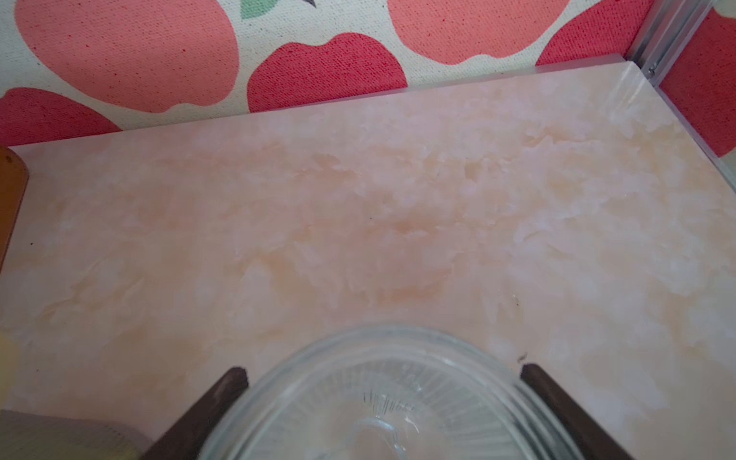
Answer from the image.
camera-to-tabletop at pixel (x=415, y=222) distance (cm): 26.2
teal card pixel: Can't see any teal card
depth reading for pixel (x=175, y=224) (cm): 29.0
